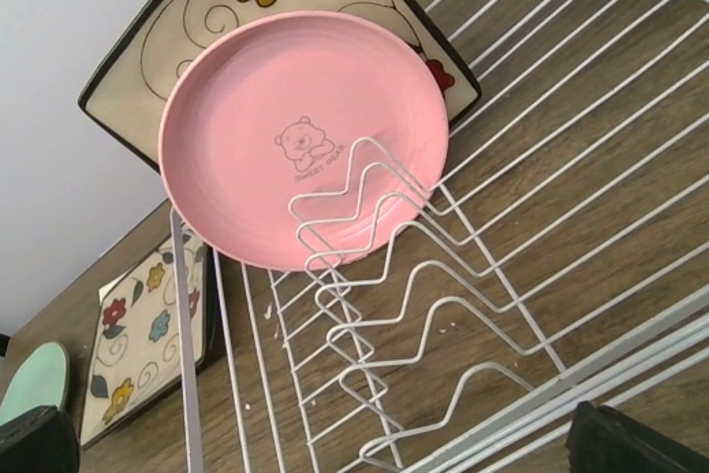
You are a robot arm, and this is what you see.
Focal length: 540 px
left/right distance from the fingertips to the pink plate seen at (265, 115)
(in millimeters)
38 mm to the left, roughly.
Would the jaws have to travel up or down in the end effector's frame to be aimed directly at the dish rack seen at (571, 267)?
Go down.
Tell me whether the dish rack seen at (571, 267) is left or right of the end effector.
Right!
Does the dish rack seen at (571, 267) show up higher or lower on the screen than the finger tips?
In the picture, the dish rack seen at (571, 267) appears higher than the finger tips.
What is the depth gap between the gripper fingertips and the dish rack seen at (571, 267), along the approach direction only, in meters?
Approx. 0.215 m.
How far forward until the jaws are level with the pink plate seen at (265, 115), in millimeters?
Roughly 295 mm ahead of the tips.
